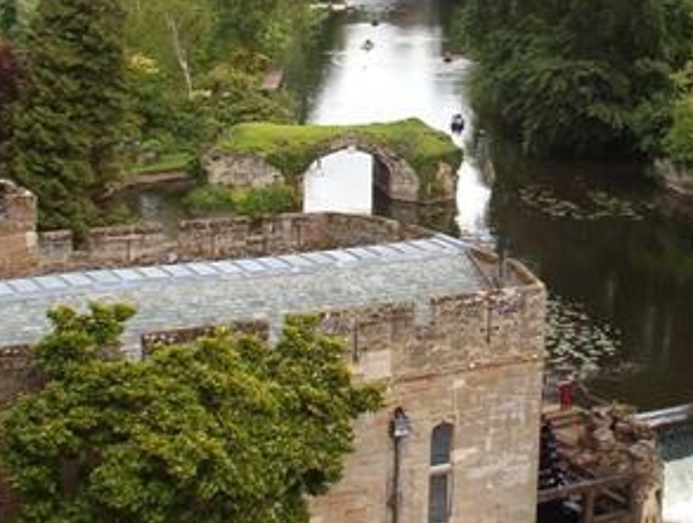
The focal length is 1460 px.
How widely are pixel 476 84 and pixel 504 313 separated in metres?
55.2

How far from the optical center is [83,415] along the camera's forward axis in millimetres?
19031

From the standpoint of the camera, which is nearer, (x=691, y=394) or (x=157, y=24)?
(x=691, y=394)

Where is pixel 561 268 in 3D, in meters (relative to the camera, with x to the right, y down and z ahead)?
(7.59, 0.26, 51.15)

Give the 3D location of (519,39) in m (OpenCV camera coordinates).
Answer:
(8.80, -11.35, 73.61)

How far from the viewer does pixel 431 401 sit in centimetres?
2335

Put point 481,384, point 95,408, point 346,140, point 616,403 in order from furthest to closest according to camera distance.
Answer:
point 346,140 > point 616,403 > point 481,384 > point 95,408

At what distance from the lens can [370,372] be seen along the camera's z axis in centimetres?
2236

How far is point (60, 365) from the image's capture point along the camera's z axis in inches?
768

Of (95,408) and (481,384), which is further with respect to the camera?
(481,384)

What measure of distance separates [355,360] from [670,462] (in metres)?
12.2

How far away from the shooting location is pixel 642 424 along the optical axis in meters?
31.5

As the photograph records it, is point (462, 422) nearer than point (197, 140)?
Yes

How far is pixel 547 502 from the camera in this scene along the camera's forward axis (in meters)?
29.2

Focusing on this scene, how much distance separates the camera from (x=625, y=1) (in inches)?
2664

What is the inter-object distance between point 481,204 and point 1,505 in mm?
42522

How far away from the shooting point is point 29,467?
19136 mm

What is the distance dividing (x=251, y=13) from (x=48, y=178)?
33442mm

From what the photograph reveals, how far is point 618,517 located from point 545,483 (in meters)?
1.60

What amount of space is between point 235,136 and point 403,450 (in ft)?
128

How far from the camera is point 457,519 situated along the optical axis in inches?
953

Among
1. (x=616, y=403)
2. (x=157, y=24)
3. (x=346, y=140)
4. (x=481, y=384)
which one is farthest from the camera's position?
(x=157, y=24)

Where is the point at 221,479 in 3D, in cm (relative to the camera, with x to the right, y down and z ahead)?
(-156, 272, 1876)
